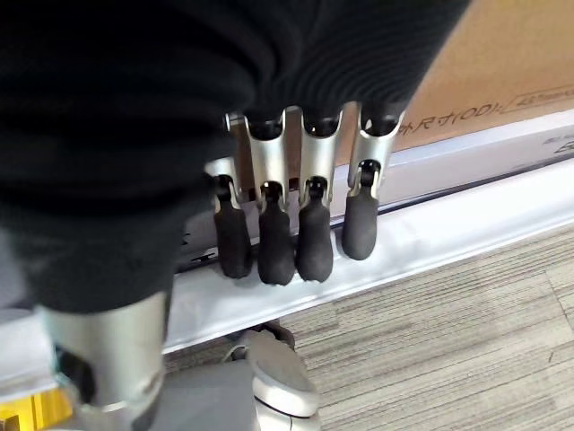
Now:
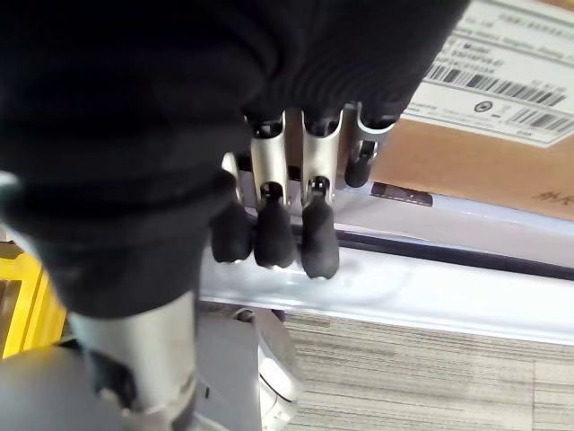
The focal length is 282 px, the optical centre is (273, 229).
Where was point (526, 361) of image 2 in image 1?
[537, 275]
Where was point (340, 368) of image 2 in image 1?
[367, 362]
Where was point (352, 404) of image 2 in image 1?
[394, 391]
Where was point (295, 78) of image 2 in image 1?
on the gripper
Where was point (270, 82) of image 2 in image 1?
on the gripper
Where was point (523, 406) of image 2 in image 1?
[555, 318]
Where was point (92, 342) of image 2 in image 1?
on the gripper
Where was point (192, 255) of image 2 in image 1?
on the gripper
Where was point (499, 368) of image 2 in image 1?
[515, 293]
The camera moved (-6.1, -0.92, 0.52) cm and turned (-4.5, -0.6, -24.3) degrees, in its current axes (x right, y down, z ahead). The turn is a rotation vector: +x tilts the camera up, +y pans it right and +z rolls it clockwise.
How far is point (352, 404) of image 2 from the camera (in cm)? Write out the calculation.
In image 1: (394, 391)
Lens distortion: small
Without the rotation = (394, 391) rotated by (4.5, 0.6, 24.3) degrees = (322, 398)
Disparity in x = 322 - 352 = -30 px
Pixels from centre = 322 - 273 = 49 px
Depth = (focal length * move right - pixels from centre * move ahead) / disparity = (282 * (-6.1) - 49 * 0.52) / (-30) = (-1720.2 - 25.48) / (-30) = -1745.68 / (-30) = 58.2 cm
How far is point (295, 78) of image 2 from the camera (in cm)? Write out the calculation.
In image 1: it moves with the camera, so can't triangulate
Depth: about 7.4 cm
